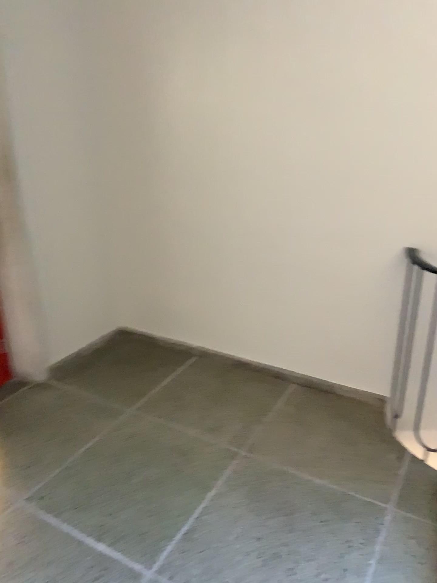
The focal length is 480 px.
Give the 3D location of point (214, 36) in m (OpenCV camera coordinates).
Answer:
(-0.02, -1.24, 2.42)

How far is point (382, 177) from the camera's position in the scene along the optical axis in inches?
88.2

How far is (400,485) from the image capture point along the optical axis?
6.78ft

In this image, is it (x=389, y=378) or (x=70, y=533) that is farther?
(x=389, y=378)

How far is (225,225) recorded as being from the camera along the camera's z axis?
108 inches

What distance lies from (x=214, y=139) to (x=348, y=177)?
0.75 meters

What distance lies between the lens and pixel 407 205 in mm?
2223

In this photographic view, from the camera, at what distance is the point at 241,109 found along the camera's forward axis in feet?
8.10

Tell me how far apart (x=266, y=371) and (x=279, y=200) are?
1.03 metres

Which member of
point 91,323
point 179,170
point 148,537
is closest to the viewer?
point 148,537

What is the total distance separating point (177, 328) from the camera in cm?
315

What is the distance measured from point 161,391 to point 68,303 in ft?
2.77

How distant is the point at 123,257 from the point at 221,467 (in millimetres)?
1554

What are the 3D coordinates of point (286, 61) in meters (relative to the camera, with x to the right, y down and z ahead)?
(0.33, -1.06, 2.29)

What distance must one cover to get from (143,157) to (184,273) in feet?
2.40

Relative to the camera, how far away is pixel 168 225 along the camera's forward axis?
2924 mm

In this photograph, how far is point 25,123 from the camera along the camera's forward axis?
8.32 ft

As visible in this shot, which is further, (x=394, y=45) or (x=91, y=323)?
(x=91, y=323)

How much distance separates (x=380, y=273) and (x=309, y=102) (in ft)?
2.92

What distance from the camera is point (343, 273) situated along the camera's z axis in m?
2.49

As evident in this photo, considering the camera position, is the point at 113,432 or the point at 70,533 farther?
the point at 113,432

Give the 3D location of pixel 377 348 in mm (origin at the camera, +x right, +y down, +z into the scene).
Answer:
(836, 330, 2523)

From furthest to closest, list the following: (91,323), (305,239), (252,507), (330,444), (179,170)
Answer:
1. (91,323)
2. (179,170)
3. (305,239)
4. (330,444)
5. (252,507)
